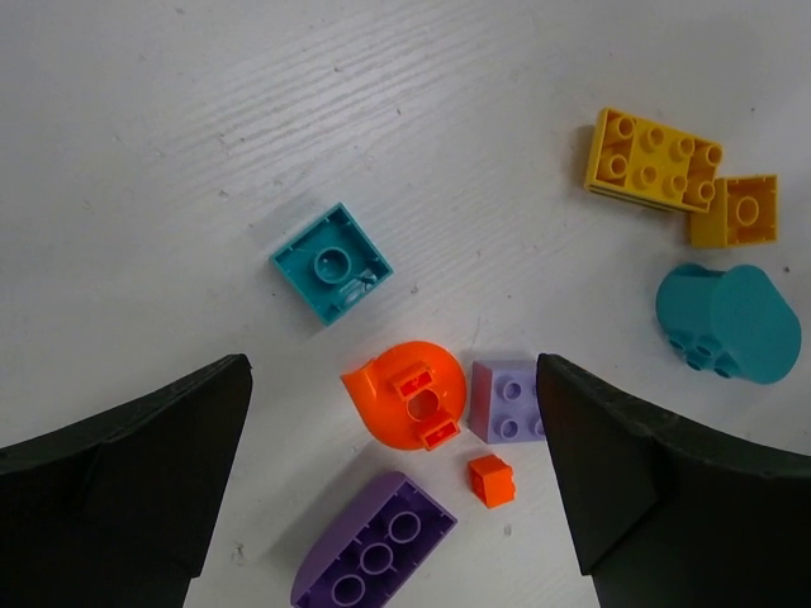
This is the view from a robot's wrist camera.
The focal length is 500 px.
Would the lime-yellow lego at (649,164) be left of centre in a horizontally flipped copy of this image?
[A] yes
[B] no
[A] yes
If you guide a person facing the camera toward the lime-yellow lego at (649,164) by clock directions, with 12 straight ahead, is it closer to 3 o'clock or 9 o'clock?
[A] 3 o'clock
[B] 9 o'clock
[B] 9 o'clock
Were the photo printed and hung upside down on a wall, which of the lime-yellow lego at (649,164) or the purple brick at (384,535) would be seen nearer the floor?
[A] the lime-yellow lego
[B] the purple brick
[A] the lime-yellow lego
